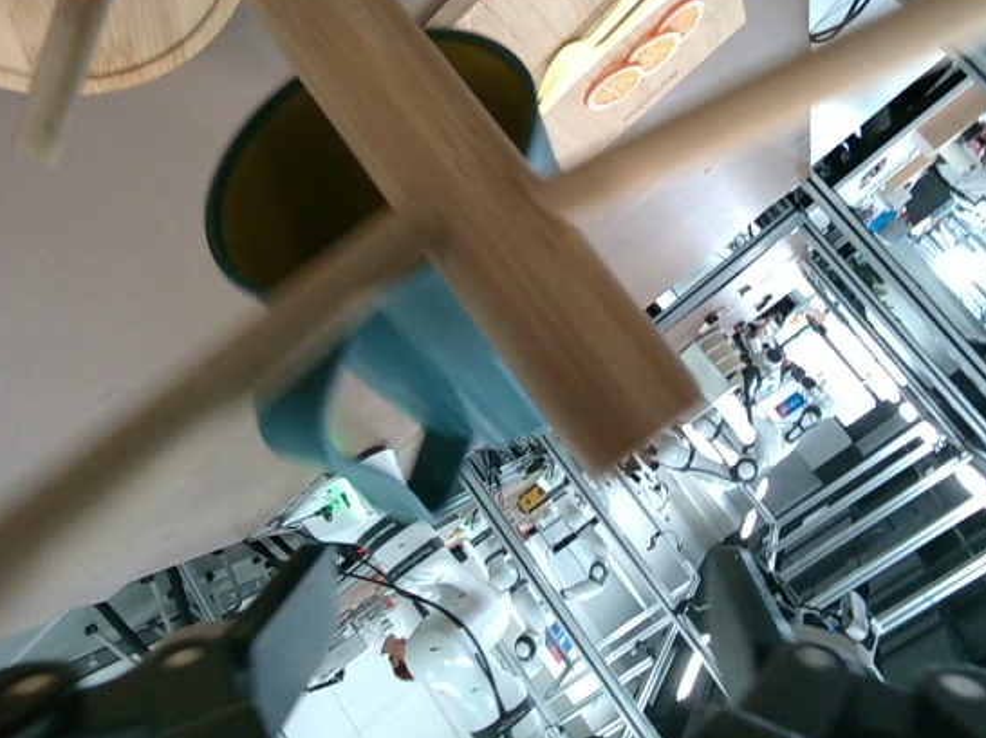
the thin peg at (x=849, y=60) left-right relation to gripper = right
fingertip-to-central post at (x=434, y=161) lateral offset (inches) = left by 0.5
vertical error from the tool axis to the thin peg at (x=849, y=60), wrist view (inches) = up by 4.2
